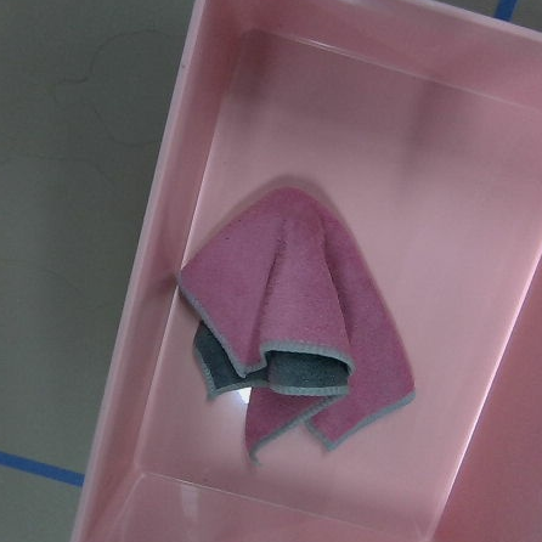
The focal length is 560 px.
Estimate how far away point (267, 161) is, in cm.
35.0
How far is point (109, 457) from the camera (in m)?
0.312
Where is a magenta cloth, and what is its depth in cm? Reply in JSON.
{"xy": [280, 283], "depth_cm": 31.1}
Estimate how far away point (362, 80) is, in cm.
33.8
